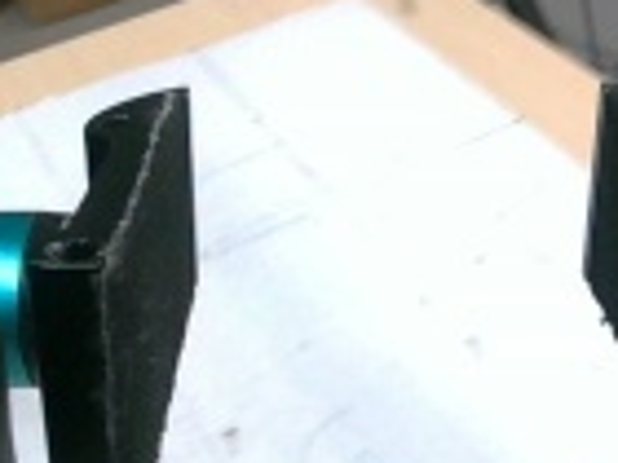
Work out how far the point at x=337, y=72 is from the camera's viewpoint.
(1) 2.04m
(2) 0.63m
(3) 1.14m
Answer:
2
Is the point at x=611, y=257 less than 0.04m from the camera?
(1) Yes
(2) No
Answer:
2
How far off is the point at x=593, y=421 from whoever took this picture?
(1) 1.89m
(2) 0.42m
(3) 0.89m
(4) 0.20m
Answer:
2
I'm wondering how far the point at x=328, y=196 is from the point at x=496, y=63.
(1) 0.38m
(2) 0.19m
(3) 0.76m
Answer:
2
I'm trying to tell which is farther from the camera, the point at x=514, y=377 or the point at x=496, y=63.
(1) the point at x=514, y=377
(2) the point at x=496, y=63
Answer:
2
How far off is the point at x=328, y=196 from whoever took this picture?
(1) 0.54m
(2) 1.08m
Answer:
1
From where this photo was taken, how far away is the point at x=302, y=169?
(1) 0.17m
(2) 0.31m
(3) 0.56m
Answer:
3
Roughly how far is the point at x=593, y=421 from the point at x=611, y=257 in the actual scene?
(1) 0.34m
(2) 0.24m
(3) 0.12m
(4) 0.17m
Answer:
1
